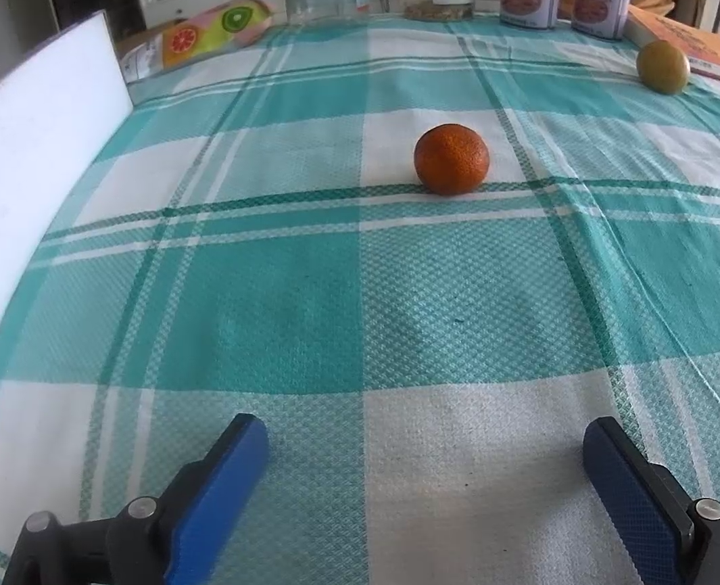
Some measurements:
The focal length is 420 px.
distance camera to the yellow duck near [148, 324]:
Not in view
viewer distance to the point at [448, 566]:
8.7cm
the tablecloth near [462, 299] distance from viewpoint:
14.1cm
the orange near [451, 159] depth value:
16.2cm
